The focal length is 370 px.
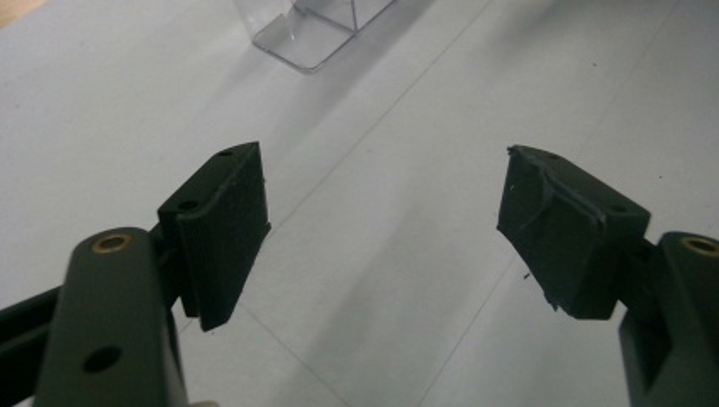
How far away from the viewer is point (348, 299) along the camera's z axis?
15.2 cm

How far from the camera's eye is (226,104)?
8.46 inches

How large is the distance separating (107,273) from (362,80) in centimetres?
17.3

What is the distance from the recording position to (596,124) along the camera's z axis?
0.586ft

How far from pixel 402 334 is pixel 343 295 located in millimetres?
29

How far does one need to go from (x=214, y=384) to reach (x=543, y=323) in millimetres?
129

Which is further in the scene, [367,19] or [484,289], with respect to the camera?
[367,19]

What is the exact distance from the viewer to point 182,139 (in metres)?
0.205

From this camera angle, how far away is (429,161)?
0.587ft

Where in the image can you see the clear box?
(309, 29)

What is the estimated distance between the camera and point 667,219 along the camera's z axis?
153 millimetres

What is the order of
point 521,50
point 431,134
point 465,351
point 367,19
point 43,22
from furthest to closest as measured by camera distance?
point 43,22
point 367,19
point 521,50
point 431,134
point 465,351

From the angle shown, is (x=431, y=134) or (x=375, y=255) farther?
(x=431, y=134)

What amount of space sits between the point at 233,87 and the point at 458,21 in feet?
0.469

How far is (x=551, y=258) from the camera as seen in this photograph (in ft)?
0.294

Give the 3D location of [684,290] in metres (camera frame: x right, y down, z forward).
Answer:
(0.054, 0.014, 0.061)

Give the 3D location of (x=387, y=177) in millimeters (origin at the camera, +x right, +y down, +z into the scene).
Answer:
(13, -13, 177)

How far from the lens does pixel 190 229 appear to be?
74 mm
